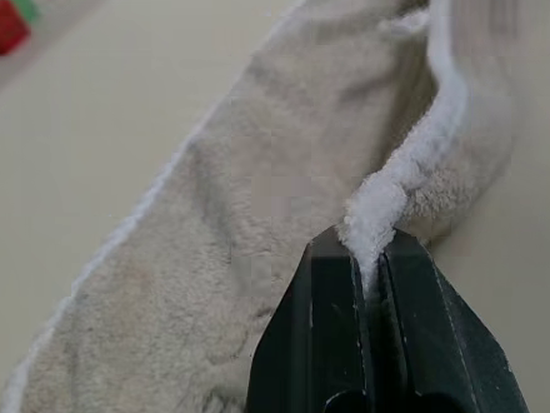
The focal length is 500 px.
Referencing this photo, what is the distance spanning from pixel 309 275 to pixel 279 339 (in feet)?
0.036

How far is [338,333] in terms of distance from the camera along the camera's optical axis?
0.209ft

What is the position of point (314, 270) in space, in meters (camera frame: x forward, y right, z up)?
(0.074, 0.006, -0.010)

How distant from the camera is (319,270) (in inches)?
2.89

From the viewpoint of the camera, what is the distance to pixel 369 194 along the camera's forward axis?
3.41 inches

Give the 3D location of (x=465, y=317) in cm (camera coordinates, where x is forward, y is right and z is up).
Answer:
(6.6, 2.6, -1.5)

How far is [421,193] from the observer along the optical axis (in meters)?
0.093

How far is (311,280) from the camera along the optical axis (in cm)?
7.2

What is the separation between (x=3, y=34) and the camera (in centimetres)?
45.0

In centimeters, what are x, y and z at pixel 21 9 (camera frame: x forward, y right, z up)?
(47.9, -24.0, 18.8)

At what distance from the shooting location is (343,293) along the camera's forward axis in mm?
69

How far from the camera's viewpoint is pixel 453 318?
0.066 meters

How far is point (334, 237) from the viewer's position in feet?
0.270
